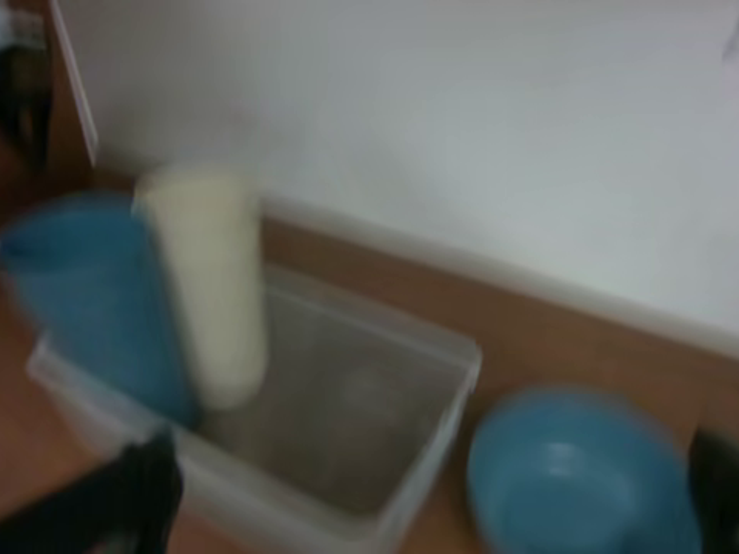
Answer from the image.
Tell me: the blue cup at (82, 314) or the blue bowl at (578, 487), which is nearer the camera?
The nearer one is the blue cup.

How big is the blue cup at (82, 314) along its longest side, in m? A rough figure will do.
Around 0.18 m long.

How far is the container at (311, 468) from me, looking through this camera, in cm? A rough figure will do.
It's 42 cm away.

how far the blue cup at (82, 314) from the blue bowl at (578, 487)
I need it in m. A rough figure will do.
My estimate is 0.40 m.

